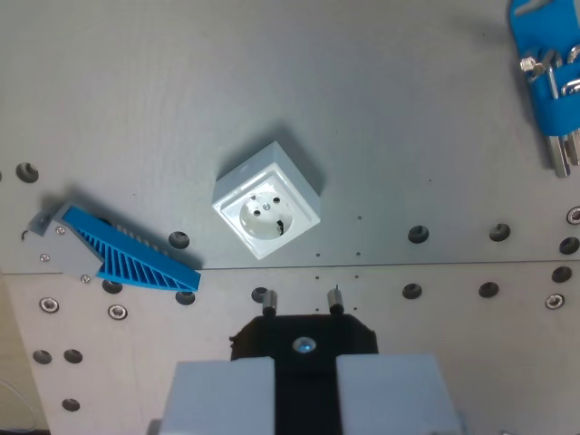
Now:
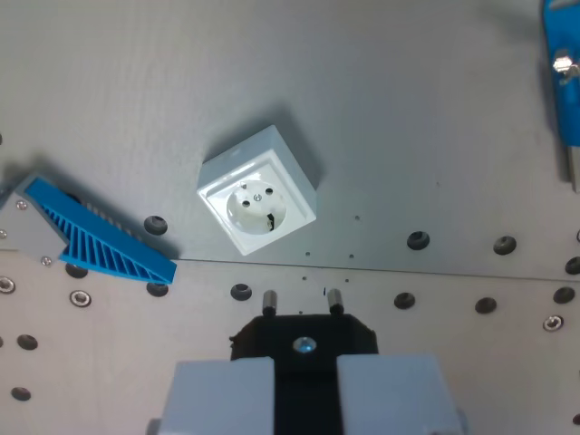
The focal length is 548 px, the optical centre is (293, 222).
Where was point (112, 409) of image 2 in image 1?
[153, 412]
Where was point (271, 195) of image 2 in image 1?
[278, 203]
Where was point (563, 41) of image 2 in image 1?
[530, 42]
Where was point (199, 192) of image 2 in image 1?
[214, 206]
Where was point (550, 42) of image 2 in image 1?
[519, 45]
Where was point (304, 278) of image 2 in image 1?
[317, 278]
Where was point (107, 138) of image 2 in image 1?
[130, 165]
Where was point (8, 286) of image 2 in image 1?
[53, 306]
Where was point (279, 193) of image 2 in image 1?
[285, 201]
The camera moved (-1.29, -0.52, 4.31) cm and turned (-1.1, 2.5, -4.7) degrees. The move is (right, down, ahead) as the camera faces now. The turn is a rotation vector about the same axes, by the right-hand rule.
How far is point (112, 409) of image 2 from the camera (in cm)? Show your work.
In image 1: (153, 412)
Lens distortion: small
Corrected for the turn = (153, 412) rotated by (1.1, -2.5, 4.7) degrees = (113, 390)
Parallax in y = 390 - 409 = -19 px
Pixels from centre = 390 - 222 = 168 px
Depth = (focal length * move down - pixels from centre * move ahead) / parallax = (548 * (-0.52) - 168 * 4.31) / (-19) = (-284.96 - 724.08) / (-19) = -1009.04 / (-19) = 53.1 cm
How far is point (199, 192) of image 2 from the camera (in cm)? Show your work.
In image 1: (214, 206)
Lens distortion: small
Corrected for the turn = (214, 206) rotated by (1.1, -2.5, 4.7) degrees = (191, 188)
Parallax in x = 191 - 199 = -8 px, too small to triangulate
Depth by eye ≈ 36.7 cm
